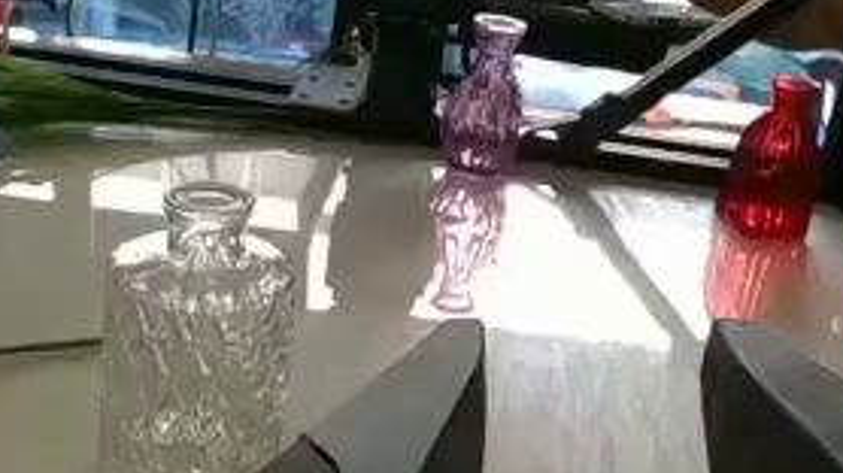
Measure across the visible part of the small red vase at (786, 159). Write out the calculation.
Actual size ≈ 6.1 cm
Endpoints: (740, 144), (820, 171)
Apparent size = √((820 - 740)² + (171 - 144)²) = 84 px
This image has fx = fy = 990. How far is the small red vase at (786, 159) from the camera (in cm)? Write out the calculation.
Distance = focal length · actual size / apparent size = 990 · 6.1 / 84 = 71.9 cm
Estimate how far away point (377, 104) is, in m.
0.761
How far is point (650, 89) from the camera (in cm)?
78.5
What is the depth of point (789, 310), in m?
0.605
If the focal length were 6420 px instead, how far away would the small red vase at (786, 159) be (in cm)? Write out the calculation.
Distance = focal length · actual size / apparent size = 6420 · 6.1 / 84 = 466.2 cm
